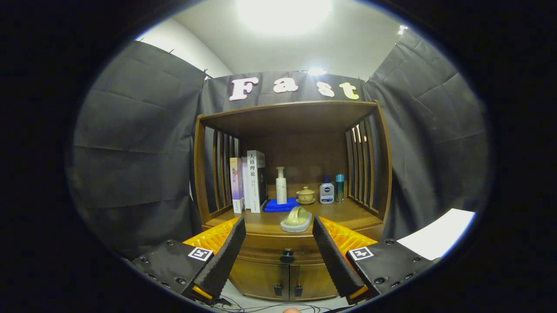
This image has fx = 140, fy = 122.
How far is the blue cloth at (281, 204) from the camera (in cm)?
54.7
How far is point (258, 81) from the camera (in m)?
1.27
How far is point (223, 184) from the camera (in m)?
0.51
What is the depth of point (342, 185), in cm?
56.5
